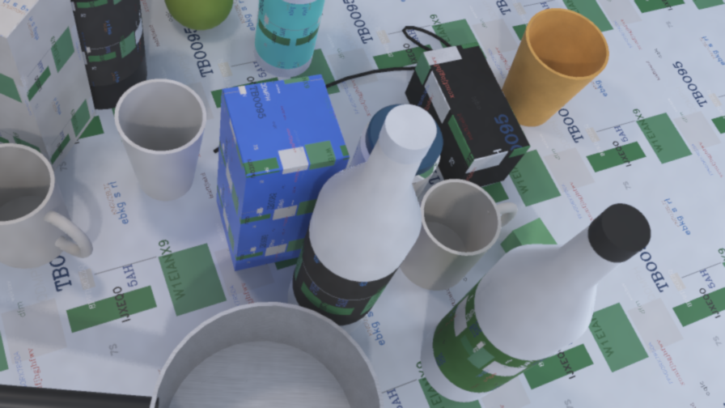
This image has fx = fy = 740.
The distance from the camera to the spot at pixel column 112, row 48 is 0.649 metres.
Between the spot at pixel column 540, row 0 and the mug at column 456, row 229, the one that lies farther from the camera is the spot at pixel column 540, row 0.
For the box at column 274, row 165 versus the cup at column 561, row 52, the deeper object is the cup.
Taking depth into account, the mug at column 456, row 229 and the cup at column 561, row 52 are 0.233 metres apart.
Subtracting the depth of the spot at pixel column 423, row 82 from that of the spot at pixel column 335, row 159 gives -0.220 metres.
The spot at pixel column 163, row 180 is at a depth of 0.646 metres.
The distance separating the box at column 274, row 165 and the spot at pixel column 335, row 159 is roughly 0.044 metres.
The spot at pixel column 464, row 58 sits 0.745 metres from the camera.
